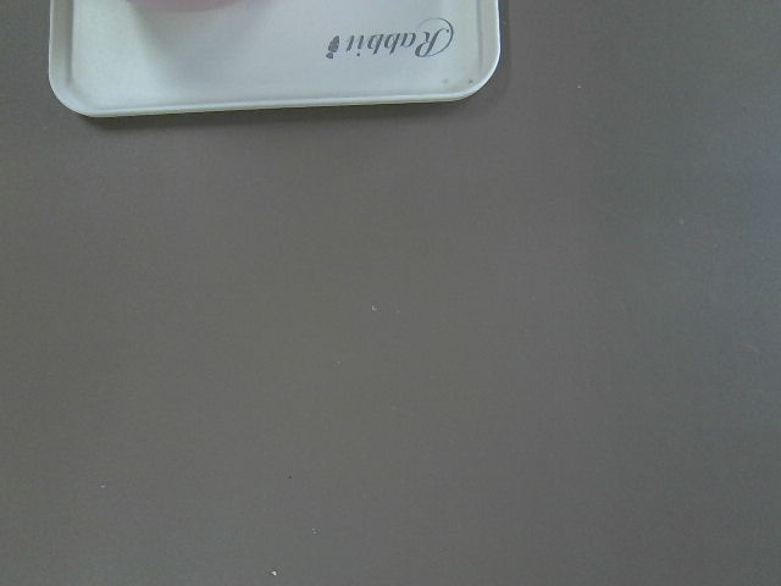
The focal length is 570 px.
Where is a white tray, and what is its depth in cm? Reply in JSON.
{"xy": [273, 54], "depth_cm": 39.0}
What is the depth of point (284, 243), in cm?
38.2
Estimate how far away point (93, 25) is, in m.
0.398
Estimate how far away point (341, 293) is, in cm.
37.8
